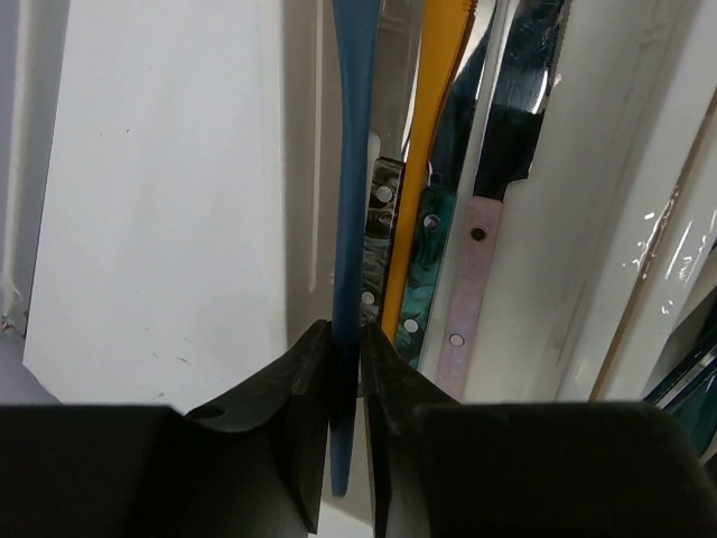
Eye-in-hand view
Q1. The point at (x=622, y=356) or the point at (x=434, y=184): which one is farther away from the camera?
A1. The point at (x=434, y=184), I'd say.

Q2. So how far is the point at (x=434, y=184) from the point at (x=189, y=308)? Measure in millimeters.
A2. The distance is about 173 mm.

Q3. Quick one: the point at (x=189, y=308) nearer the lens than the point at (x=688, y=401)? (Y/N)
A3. N.

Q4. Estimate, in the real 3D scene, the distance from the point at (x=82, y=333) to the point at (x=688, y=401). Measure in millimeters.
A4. My estimate is 367 mm.

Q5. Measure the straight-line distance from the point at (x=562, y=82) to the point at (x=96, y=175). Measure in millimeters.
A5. Around 243 mm.

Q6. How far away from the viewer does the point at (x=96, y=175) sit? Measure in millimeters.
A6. 249 mm or so.

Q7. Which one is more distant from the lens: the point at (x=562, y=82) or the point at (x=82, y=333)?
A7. Farther: the point at (x=82, y=333)

